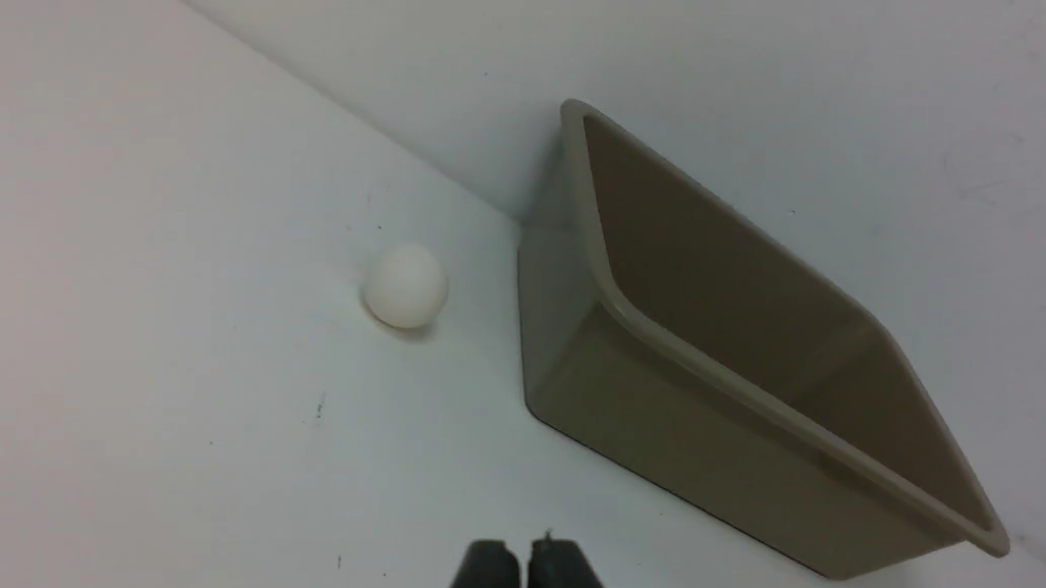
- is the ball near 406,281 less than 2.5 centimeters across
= nope
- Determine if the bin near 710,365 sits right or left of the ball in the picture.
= right
